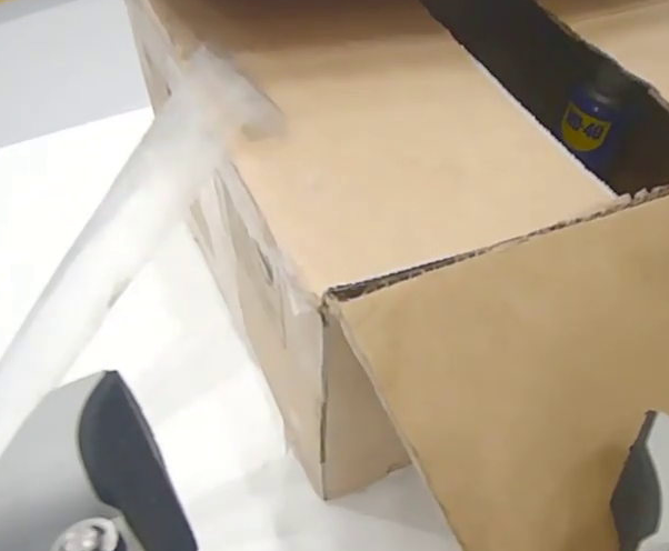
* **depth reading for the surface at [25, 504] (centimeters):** 7.8
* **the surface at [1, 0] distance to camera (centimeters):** 197.0
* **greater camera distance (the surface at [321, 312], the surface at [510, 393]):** surface at [321, 312]
